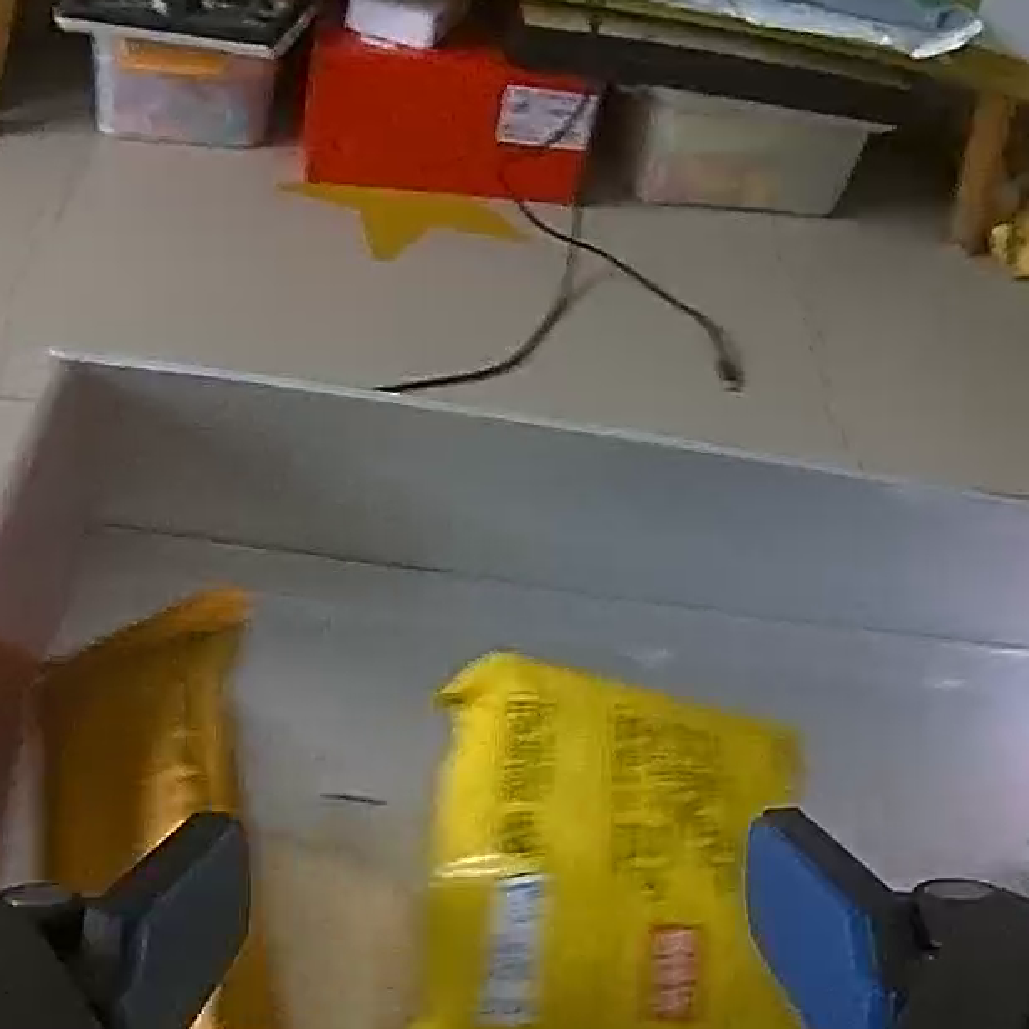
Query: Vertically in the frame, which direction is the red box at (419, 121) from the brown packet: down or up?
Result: up
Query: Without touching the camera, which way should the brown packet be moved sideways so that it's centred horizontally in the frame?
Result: right
